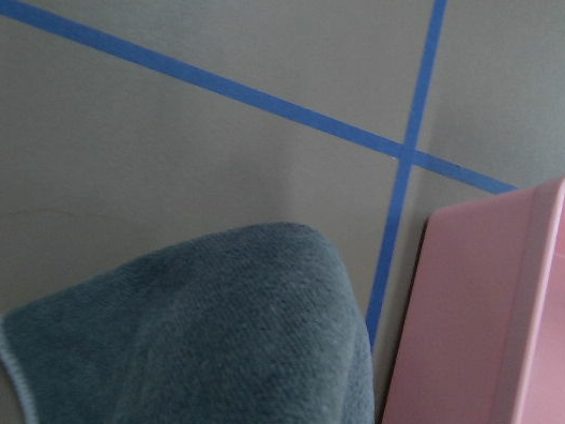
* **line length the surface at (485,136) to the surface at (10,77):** 0.301 m
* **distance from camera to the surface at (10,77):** 0.242 m
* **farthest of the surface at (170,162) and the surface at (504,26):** the surface at (504,26)
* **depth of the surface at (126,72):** 0.264 m
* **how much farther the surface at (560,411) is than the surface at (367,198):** 0.050 m
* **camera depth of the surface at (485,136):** 0.354 m
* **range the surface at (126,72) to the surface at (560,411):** 0.374 m
